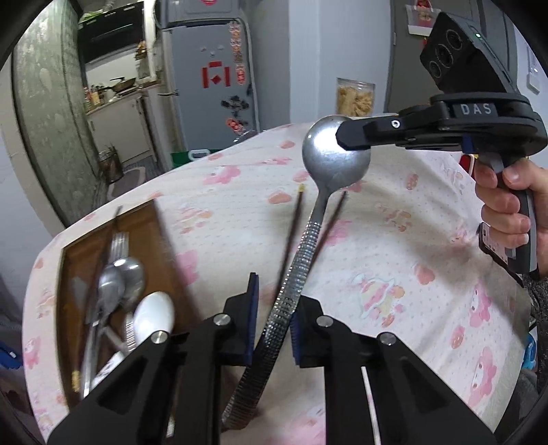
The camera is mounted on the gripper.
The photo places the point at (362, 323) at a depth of 160 mm.
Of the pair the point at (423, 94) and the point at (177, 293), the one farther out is the point at (423, 94).
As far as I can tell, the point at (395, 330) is 150 mm from the camera.
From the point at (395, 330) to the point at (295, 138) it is 398 mm.
